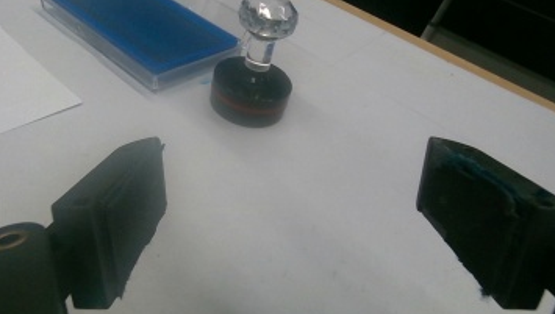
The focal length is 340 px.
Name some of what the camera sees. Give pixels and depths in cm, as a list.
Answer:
- stamp (250, 92): 20.7 cm
- crystal knob (268, 13): 18.5 cm

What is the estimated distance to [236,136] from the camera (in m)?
0.21

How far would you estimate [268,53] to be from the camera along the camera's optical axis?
0.20 meters

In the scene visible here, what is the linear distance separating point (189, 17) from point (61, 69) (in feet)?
0.36

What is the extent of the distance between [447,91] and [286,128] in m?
0.20

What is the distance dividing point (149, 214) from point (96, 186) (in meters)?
0.02

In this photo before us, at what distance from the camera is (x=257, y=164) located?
0.20m

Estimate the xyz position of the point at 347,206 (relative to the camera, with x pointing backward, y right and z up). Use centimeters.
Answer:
(-19.4, 3.9, -2.8)

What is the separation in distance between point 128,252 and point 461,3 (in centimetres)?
171.8

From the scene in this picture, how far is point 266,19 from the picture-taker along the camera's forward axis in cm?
18.4

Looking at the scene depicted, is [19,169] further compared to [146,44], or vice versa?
[146,44]

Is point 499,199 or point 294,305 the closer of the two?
point 499,199

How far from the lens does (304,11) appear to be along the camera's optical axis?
39.5 centimetres

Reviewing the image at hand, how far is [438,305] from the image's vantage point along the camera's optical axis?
0.17 metres

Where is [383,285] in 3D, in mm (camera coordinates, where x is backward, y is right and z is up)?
(-165, 51, -61)

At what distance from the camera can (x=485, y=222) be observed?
0.252 ft

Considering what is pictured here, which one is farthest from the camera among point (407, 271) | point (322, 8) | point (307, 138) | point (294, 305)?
point (322, 8)

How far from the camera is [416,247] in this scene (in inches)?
7.37
